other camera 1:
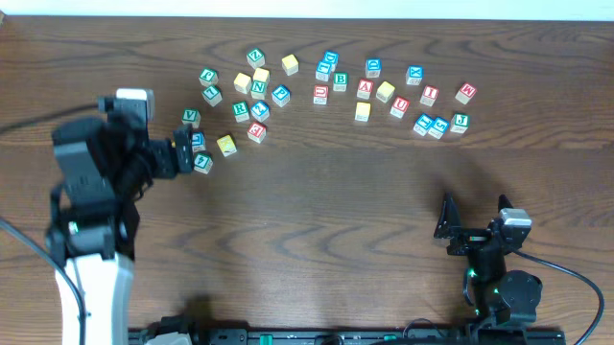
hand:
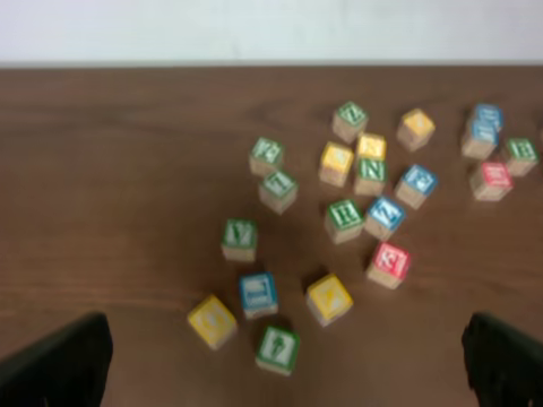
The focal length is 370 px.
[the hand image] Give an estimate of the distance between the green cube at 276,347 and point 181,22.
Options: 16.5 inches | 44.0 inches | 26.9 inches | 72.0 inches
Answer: 16.5 inches
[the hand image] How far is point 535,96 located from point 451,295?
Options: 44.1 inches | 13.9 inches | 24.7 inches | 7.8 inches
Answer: 13.9 inches
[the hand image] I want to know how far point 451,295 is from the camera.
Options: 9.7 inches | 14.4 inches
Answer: 14.4 inches
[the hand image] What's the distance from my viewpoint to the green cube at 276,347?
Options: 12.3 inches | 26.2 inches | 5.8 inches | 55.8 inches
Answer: 12.3 inches
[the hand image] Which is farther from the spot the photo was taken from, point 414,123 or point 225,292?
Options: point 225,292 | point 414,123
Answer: point 414,123
